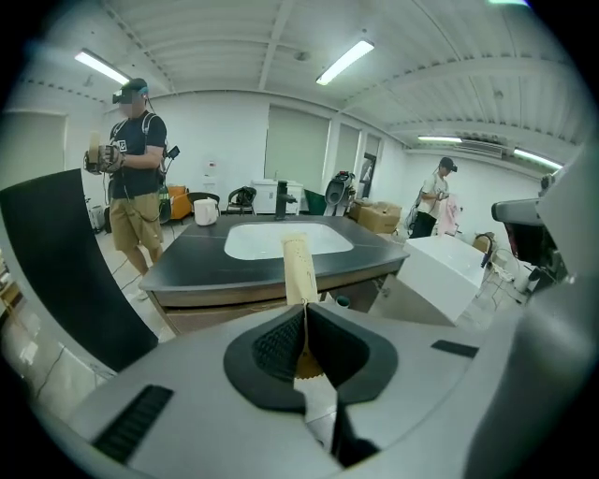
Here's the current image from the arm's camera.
greater camera distance (the spot at x=180, y=282, the spot at x=222, y=137): the spot at x=222, y=137
d(the spot at x=180, y=282, the spot at x=175, y=250): 0.15m
sensor-to-spot at x=175, y=250 distance: 0.32m
closer to viewer the spot at x=399, y=166 vs the spot at x=304, y=137: the spot at x=304, y=137
depth of the spot at x=207, y=184: 2.31m
range to the spot at x=392, y=175: 4.16m
